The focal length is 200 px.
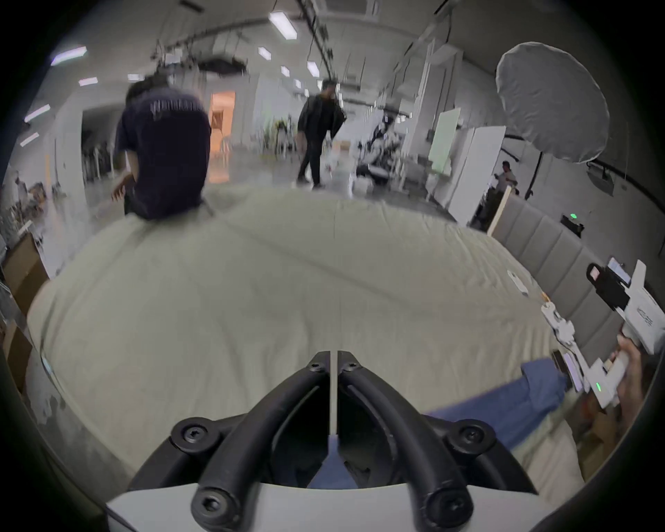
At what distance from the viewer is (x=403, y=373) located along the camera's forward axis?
26.7cm

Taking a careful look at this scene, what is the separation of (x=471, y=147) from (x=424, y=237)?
3.585 metres

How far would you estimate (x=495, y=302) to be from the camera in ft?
1.554

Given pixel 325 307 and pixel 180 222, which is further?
pixel 180 222

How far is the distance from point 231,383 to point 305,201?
68.3 cm

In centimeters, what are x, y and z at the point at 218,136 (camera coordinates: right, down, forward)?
(-371.3, -424.6, 480.5)

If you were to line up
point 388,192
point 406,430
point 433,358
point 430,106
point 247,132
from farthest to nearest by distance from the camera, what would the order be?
point 247,132 → point 430,106 → point 388,192 → point 433,358 → point 406,430

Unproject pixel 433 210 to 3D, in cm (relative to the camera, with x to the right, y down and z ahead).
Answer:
(181.0, -100.6, 315.0)

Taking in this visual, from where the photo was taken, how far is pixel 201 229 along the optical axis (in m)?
0.467

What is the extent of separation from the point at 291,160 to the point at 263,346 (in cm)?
486.9

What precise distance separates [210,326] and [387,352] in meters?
0.286

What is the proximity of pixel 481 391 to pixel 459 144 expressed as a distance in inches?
183.20

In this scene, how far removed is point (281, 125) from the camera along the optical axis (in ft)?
16.608

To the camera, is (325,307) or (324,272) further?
(324,272)

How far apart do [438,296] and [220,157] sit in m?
5.363

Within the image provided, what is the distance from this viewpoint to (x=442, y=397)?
0.238 meters

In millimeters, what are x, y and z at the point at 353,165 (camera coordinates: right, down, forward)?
(562, -2700, 4807)

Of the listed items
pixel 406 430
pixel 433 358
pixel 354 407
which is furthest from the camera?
pixel 433 358

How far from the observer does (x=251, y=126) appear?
5.036m

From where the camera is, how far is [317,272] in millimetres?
421

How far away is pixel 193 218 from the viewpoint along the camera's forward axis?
1.664 feet

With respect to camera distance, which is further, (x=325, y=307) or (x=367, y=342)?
(x=325, y=307)

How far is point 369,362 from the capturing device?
0.275 meters
